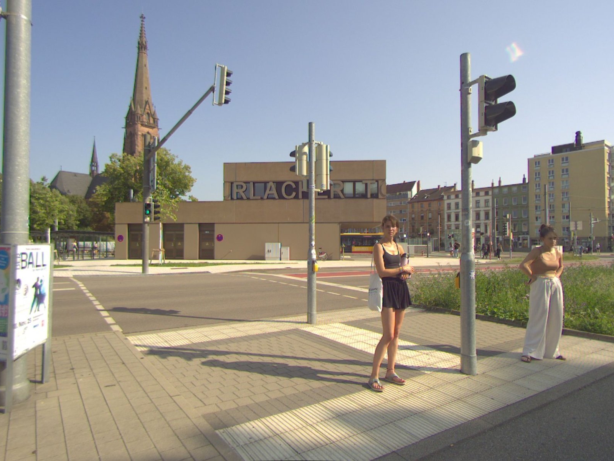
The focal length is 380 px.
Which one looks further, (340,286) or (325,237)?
(325,237)

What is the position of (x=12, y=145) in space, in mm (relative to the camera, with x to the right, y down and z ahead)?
(-2432, -674, 3076)

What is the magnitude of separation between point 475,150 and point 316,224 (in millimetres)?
25454

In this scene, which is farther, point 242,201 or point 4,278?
point 242,201

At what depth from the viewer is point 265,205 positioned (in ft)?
98.3

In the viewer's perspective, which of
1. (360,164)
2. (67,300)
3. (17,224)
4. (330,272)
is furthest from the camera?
(360,164)

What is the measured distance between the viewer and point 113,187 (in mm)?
78434

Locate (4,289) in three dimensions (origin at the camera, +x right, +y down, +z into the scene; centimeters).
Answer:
(-232, 43, 284)

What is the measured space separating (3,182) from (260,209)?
27.0 m

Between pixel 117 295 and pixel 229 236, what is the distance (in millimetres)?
21047

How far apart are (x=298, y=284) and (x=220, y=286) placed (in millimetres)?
2432

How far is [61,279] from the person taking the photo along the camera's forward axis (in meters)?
12.1

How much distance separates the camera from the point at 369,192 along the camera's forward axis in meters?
32.2

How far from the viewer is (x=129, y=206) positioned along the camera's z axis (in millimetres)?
30713

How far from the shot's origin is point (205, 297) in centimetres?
913

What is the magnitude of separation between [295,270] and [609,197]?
11.4 meters

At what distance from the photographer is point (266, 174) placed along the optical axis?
98.5 ft

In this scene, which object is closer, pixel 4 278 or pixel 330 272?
pixel 4 278

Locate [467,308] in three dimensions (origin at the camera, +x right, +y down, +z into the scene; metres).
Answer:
(3.23, 1.50, 7.65)

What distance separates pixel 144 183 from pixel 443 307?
14.3 m

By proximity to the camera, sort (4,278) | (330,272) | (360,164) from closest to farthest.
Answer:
(4,278), (330,272), (360,164)

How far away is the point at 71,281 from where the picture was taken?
11.5m

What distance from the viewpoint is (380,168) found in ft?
96.7
